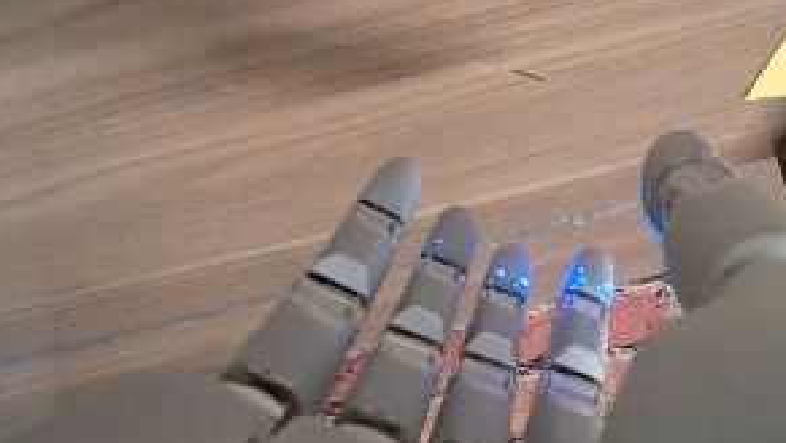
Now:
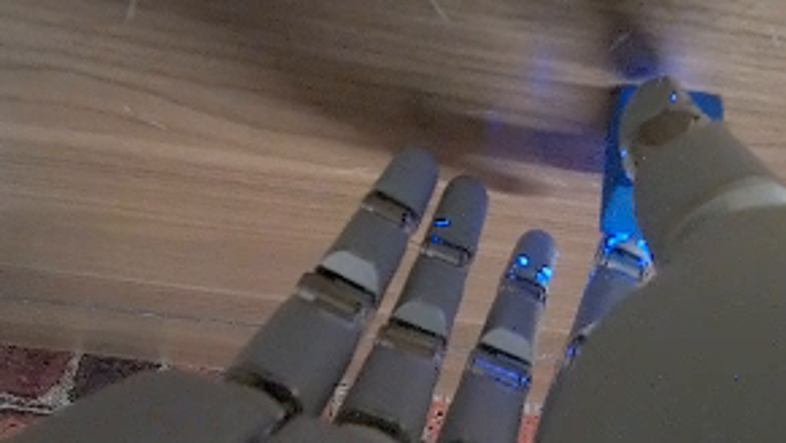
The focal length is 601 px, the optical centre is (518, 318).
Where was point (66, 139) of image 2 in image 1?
[159, 52]
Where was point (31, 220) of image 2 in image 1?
[121, 207]
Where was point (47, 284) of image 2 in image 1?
[136, 304]
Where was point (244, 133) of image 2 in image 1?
out of view
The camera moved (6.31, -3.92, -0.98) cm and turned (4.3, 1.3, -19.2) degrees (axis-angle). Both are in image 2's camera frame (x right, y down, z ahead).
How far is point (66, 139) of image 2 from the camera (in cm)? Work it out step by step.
Match in image 1: (159, 52)
Lens distortion: small, but non-square pixels can throw off triangulation
Depth by eye ≈ 19.6 cm
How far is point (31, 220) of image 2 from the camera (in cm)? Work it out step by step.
Match in image 1: (121, 207)
Lens distortion: small, but non-square pixels can throw off triangulation
Depth by eye ≈ 27.1 cm
